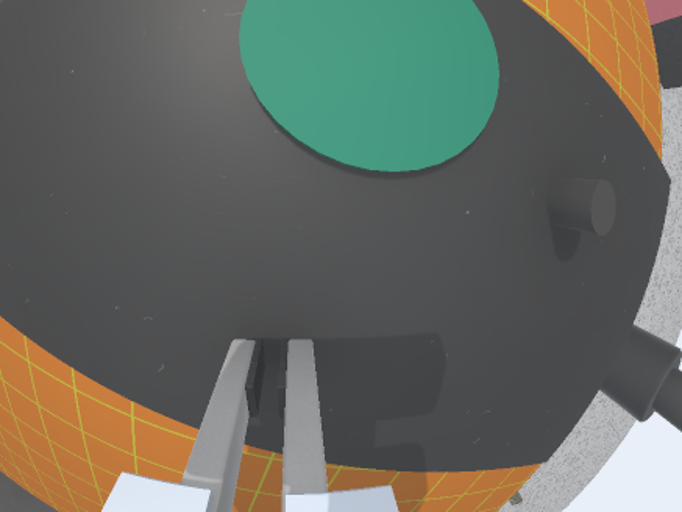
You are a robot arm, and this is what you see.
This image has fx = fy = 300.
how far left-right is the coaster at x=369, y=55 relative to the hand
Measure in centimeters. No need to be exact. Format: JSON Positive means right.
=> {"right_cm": 3}
